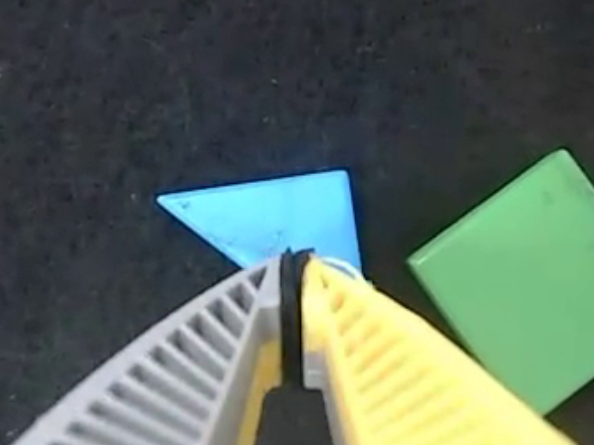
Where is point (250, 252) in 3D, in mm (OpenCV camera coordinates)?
(-8, 5, 143)

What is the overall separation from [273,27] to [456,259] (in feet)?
0.180

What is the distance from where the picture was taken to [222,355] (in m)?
0.108

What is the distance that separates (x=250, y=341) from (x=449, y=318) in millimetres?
45

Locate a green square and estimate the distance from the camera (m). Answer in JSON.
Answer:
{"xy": [543, 277], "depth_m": 0.140}

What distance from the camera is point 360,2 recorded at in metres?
0.150

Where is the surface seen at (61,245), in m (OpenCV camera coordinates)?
(-0.043, 0.004, 0.149)

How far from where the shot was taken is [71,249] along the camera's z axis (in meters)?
0.149

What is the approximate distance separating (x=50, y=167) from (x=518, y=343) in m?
0.089

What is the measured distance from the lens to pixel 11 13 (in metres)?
0.152

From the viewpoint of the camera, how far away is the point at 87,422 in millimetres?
94

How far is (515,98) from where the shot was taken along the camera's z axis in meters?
0.149

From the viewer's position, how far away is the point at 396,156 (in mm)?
149

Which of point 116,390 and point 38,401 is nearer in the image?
point 116,390

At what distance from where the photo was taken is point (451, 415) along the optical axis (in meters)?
0.093

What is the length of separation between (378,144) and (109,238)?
2.06 inches

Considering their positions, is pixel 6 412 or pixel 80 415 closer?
pixel 80 415

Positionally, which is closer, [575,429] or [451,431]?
[451,431]

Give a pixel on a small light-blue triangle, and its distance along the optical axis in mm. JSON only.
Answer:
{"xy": [266, 217], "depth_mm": 142}
